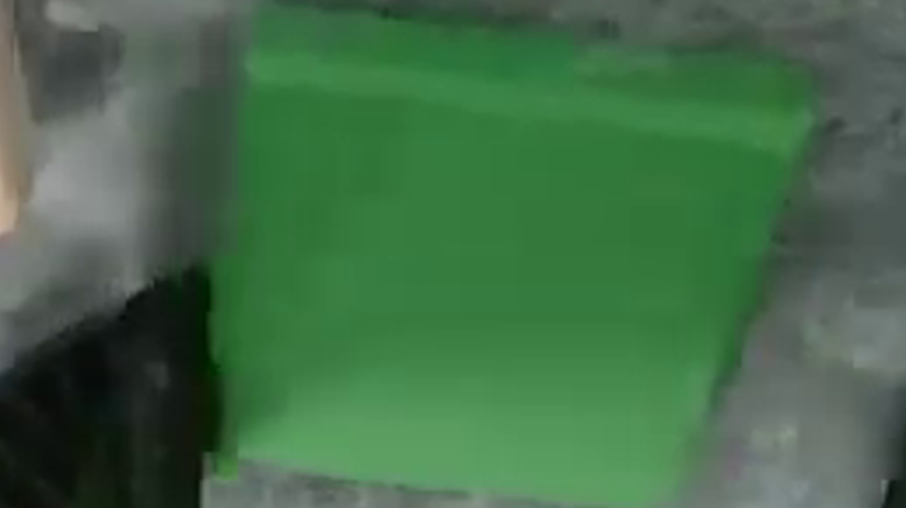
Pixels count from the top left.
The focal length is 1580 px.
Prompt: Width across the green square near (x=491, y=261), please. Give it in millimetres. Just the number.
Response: 34

